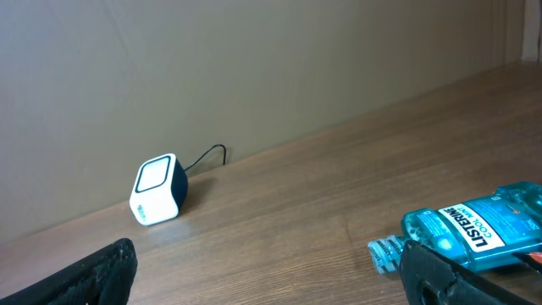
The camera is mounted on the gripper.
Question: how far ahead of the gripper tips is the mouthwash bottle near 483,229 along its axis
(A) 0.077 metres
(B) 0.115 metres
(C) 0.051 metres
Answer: B

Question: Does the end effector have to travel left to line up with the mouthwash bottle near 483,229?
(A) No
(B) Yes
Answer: A

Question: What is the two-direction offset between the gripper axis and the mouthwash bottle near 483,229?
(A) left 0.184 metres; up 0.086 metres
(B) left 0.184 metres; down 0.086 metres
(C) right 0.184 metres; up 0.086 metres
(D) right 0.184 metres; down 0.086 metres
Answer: D

